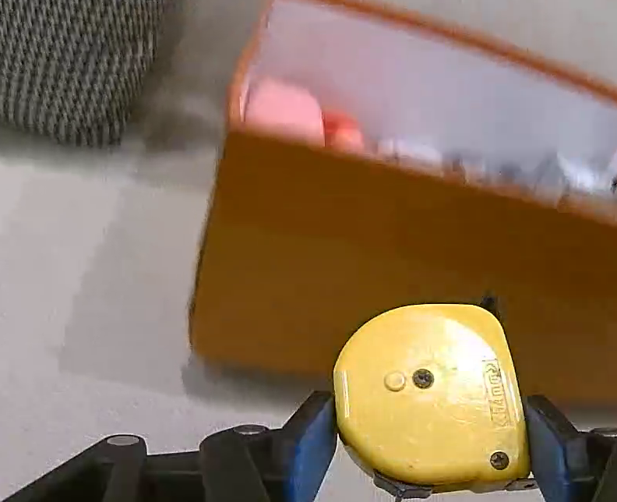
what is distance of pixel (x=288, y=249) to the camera About 21.4 centimeters
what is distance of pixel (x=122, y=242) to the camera About 30.8 centimeters
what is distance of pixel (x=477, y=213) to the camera About 20.1 centimeters
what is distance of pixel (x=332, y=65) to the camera About 38.1 centimeters
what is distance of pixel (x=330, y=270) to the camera About 22.1 centimeters
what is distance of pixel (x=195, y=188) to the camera About 35.8 centimeters
